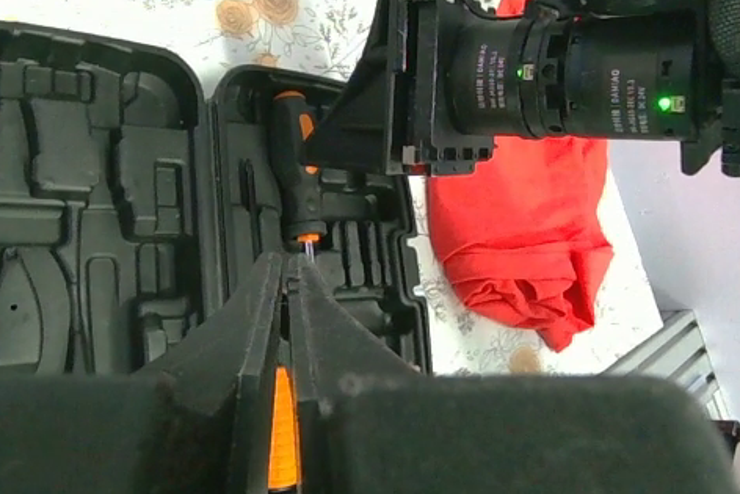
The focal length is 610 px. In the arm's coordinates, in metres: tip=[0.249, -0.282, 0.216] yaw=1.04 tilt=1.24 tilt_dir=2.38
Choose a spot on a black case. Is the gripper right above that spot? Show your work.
Black case: pixel (90, 206)
Spot straight below the gripper: (69, 324)
Gap right in the picture ≈ 0.004 m
Gap up in the picture ≈ 0.061 m
Picture right, in the arm's axes = (cos(yaw), sin(yaw)) = (cos(1.04), sin(1.04)) = (0.506, 0.862)
Picture up, in the arm's axes = (-sin(yaw), cos(yaw)) = (-0.862, 0.506)
Move = gap right × picture right + gap up × picture up = 0.004 × (0.506, 0.862) + 0.061 × (-0.862, 0.506) = (-0.051, 0.034) m
Goal = tip + move = (0.249, -0.282) + (-0.051, 0.034) = (0.198, -0.248) m
Distance to move = √((-0.051)² + 0.034²) = 0.061 m
Lined up (within 0.02 m)? 0.061 ≥ 0.02, so no
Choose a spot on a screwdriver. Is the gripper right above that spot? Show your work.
Screwdriver: pixel (290, 127)
Spot straight below the gripper: (69, 324)
Gap right in the picture ≈ 0.116 m
Gap up in the picture ≈ 0.126 m
Picture right, in the arm's axes = (cos(yaw), sin(yaw)) = (cos(1.04), sin(1.04)) = (0.506, 0.862)
Picture up, in the arm's axes = (-sin(yaw), cos(yaw)) = (-0.862, 0.506)
Move = gap right × picture right + gap up × picture up = 0.116 × (0.506, 0.862) + 0.126 × (-0.862, 0.506) = (-0.050, 0.164) m
Goal = tip + move = (0.249, -0.282) + (-0.050, 0.164) = (0.199, -0.118) m
Distance to move = √((-0.050)² + 0.164²) = 0.171 m
Lined up (within 0.02 m)? 0.171 ≥ 0.02, so no
